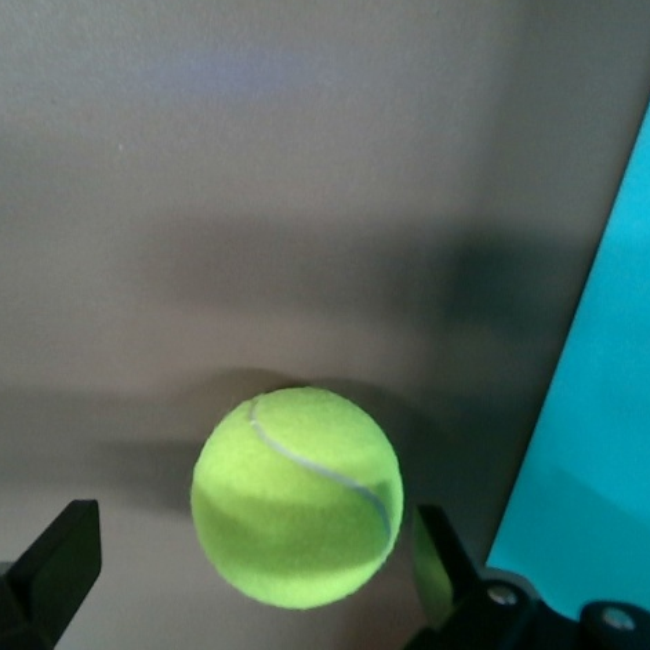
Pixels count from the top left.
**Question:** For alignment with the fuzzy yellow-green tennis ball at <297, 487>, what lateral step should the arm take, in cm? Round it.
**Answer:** 1 cm right

